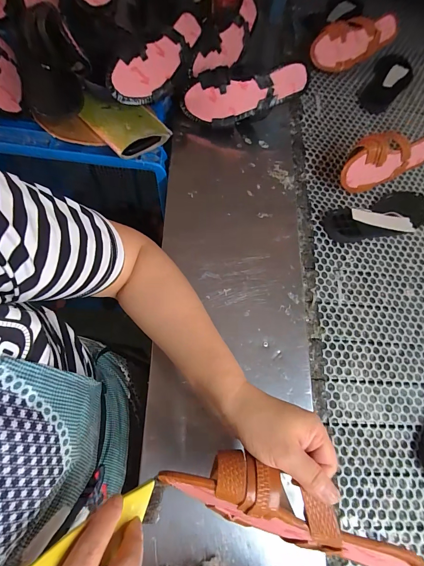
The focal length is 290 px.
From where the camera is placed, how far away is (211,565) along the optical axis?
299mm

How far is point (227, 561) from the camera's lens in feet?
1.016

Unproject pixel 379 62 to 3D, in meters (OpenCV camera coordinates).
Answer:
(0.447, -0.577, 0.857)

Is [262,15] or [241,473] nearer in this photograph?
[241,473]

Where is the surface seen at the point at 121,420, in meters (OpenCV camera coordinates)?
(-0.126, 0.194, 0.386)

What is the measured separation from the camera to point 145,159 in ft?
1.836

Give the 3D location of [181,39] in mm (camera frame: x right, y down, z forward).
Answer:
(-55, -430, 584)

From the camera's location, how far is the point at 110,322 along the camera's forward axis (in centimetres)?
115.6

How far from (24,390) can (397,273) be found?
0.611 meters

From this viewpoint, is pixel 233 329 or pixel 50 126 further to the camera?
pixel 50 126

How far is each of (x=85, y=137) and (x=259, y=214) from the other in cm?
34.4

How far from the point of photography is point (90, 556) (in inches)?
6.99

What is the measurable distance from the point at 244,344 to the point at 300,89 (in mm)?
501

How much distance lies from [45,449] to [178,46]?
0.665 meters

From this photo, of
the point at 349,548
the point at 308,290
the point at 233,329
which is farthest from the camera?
the point at 308,290

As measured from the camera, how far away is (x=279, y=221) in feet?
1.770

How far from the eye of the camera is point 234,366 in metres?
0.278

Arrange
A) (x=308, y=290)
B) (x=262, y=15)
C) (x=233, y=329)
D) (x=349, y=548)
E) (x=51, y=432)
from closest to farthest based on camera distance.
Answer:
1. (x=51, y=432)
2. (x=349, y=548)
3. (x=233, y=329)
4. (x=308, y=290)
5. (x=262, y=15)

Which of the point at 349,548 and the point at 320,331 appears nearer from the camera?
the point at 349,548

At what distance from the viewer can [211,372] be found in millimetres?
273

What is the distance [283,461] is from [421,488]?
0.337 meters

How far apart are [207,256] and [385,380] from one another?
1.168 ft

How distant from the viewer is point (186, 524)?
0.328m
